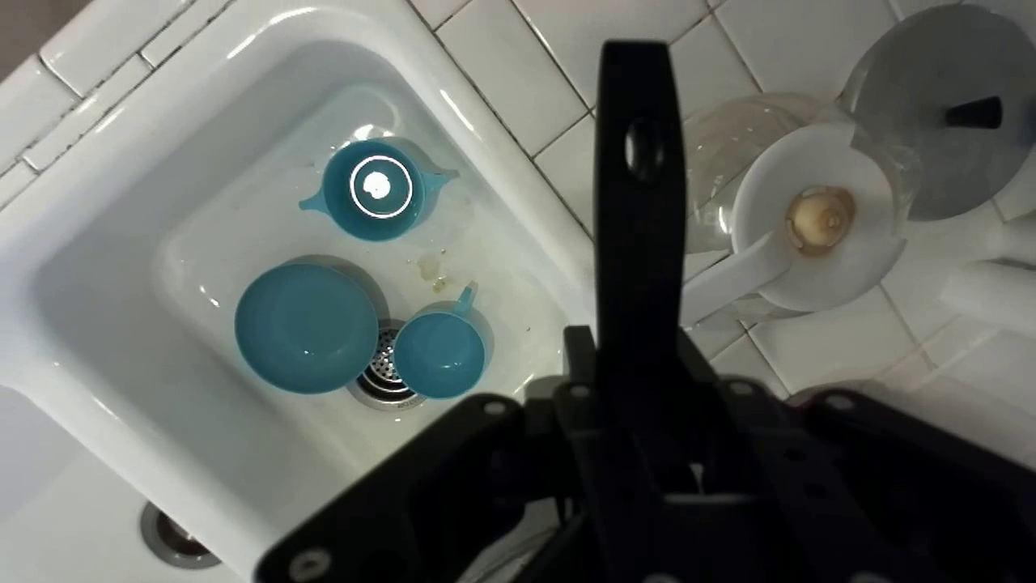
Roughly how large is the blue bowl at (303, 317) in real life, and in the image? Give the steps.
Real size ≈ 14.5 cm
Edge pixels: (234, 320), (376, 336)
Apparent size = √((376 - 234)² + (336 - 320)²) = 143 px
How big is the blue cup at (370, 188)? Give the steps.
Real size ≈ 10.0 cm
Edge pixels: (327, 166), (421, 215)
Apparent size = √((421 - 327)² + (215 - 166)²) = 106 px
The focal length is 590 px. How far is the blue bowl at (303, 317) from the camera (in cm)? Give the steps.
Distance = focal length × real size / apparent size = 590 × 14.5 / 143 = 59.8 cm
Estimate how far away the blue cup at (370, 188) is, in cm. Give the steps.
Distance = focal length × real size / apparent size = 590 × 10.0 / 106 = 55.7 cm
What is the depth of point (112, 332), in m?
0.536
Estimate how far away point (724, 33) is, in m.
0.438
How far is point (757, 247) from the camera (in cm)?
32.5
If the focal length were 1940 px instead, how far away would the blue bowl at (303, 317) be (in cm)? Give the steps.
Distance = focal length × real size / apparent size = 1940 × 14.5 / 143 = 196.7 cm
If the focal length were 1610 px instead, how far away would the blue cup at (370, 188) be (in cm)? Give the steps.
Distance = focal length × real size / apparent size = 1610 × 10.0 / 106 = 151.9 cm
